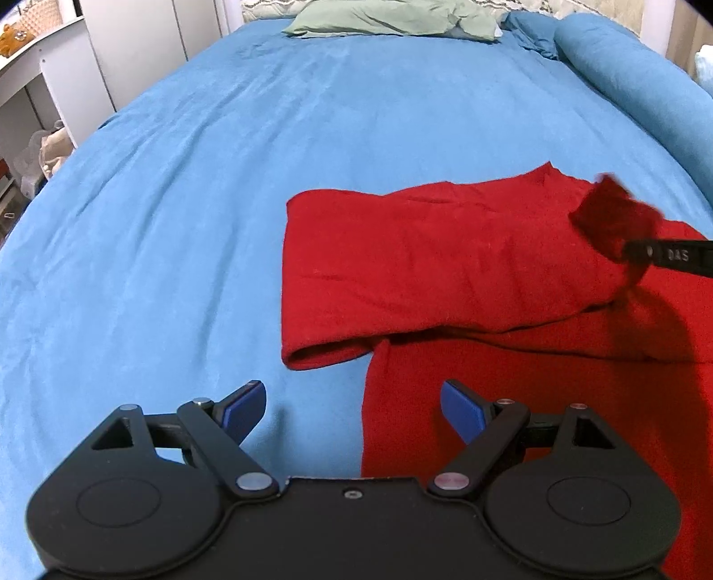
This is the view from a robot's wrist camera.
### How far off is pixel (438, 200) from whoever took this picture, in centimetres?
From the lens, pixel (438, 200) is about 28.4 cm away.

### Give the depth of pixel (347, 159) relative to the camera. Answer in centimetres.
Measured from the camera, pixel (347, 159) is 33.1 cm away.

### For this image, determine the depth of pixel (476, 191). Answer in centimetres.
The estimated depth of pixel (476, 191) from the camera is 29.0 cm.

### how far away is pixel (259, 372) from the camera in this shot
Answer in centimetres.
The distance from the camera to pixel (259, 372) is 19.7 cm.

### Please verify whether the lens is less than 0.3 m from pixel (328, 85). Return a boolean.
False

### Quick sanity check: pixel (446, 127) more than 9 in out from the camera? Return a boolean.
True

